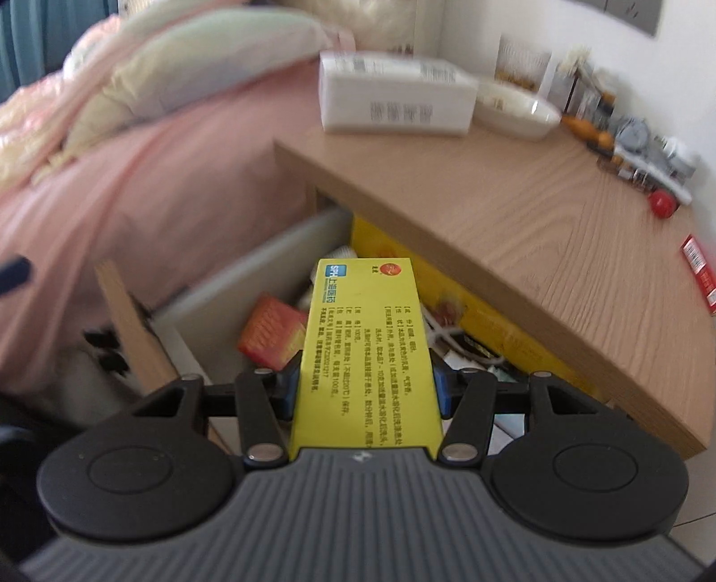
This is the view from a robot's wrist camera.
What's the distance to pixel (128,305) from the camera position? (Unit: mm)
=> 175 mm.
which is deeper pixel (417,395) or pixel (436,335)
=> Pixel (436,335).
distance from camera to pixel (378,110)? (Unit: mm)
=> 259 mm.
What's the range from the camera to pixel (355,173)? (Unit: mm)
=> 230 mm.
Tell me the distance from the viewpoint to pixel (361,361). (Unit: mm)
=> 116 mm.
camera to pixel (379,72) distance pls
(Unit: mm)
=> 237 mm.
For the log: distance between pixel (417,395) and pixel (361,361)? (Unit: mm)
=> 24 mm.
